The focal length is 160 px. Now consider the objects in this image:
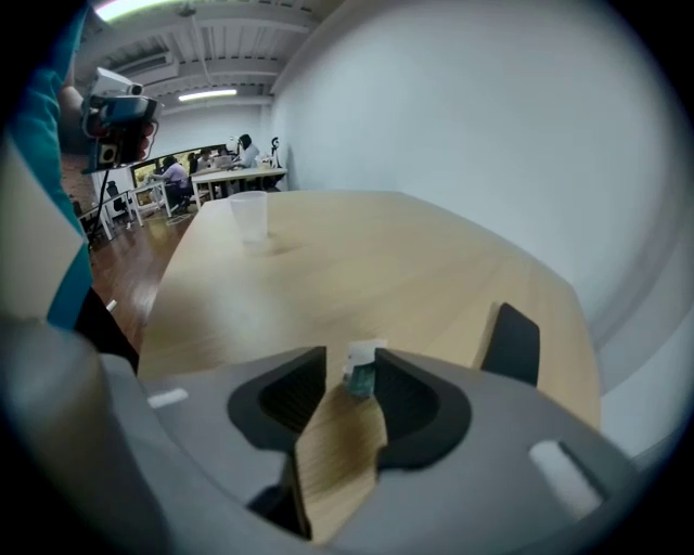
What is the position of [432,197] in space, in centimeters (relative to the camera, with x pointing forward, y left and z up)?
(76.5, -44.1, 40.3)

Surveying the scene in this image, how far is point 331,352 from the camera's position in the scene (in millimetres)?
137

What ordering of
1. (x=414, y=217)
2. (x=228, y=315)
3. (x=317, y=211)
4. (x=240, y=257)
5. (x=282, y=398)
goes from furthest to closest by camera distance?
(x=414, y=217)
(x=317, y=211)
(x=240, y=257)
(x=228, y=315)
(x=282, y=398)

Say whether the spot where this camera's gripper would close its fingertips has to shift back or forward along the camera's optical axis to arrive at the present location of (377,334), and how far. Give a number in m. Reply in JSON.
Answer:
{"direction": "forward", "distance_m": 0.050}

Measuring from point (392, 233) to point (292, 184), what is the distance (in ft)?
9.317

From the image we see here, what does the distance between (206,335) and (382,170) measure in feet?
3.929

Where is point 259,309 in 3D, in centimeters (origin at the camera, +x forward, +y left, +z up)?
(16.3, 9.7, -3.9)

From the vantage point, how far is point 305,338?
145mm

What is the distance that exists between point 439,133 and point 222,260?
1006 millimetres

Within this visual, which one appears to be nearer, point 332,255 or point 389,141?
point 332,255

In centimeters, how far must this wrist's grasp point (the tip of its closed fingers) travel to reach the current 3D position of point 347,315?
6.5

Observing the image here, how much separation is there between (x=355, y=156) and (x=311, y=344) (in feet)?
4.642

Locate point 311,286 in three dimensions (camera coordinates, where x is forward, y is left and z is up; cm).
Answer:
(20.1, 4.6, -1.6)

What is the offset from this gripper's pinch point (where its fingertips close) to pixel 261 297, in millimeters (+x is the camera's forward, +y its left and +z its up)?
(69, 94, 25)

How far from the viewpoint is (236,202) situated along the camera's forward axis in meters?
0.226

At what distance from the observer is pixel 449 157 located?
0.612 m

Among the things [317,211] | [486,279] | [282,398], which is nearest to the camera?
[282,398]

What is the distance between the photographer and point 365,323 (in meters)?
0.166

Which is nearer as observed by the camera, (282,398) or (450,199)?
(282,398)

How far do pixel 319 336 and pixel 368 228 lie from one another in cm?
28.4

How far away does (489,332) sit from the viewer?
0.162 m

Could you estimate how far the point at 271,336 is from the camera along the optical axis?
14.2cm

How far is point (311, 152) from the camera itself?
66.31 inches

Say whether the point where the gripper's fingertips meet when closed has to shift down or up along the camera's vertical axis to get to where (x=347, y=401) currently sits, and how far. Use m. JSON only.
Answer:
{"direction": "down", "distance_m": 0.043}

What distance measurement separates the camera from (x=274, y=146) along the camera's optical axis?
218.6 centimetres

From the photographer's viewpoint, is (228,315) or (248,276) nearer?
(228,315)

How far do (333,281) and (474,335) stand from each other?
188 mm
